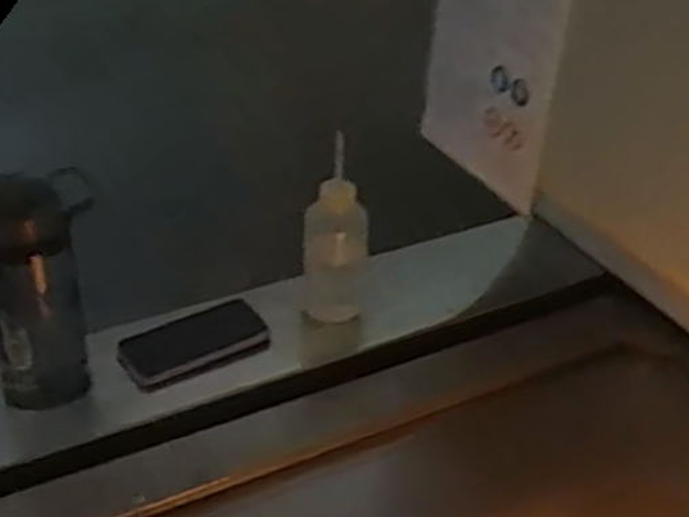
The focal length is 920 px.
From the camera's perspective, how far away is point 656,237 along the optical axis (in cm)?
82.7

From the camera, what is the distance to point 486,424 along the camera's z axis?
952 millimetres

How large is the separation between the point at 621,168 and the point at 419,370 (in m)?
0.311

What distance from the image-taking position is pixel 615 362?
1008 millimetres

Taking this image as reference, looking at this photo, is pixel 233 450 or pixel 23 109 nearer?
pixel 233 450

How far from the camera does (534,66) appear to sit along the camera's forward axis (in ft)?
2.761

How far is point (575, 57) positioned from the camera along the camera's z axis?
80.8 centimetres

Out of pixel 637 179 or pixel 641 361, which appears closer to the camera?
pixel 637 179

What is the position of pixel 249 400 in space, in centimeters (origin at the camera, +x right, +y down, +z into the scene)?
(-9.5, 14.3, 92.3)

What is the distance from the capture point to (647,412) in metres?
0.968

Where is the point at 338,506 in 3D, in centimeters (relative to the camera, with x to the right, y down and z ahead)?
(-0.6, 24.9, 91.9)

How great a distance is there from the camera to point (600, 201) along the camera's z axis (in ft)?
2.757

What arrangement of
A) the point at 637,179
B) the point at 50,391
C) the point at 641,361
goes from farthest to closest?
1. the point at 641,361
2. the point at 50,391
3. the point at 637,179

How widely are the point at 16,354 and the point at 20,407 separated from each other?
59 mm

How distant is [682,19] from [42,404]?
68.5 centimetres

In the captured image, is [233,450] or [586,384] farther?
[586,384]

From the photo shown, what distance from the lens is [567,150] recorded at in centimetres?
85.5

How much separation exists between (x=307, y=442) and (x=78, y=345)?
9.61 inches

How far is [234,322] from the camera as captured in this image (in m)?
0.979

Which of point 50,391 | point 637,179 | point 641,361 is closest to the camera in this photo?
point 637,179

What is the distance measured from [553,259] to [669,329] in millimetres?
160

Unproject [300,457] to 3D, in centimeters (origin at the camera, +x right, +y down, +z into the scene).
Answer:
(-4.2, 19.3, 89.2)

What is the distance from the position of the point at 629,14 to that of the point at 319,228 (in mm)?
378
